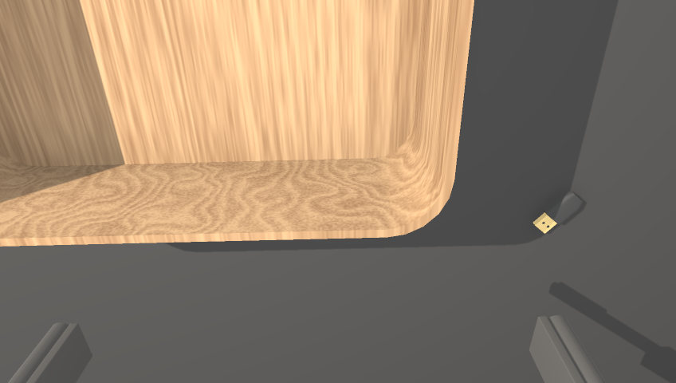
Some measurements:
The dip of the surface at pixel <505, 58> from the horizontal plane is 0°.
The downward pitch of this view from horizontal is 63°.
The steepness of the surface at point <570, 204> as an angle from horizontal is 3°.
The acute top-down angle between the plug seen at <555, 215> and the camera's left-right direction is 51°.
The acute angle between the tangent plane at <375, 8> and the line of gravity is 90°.
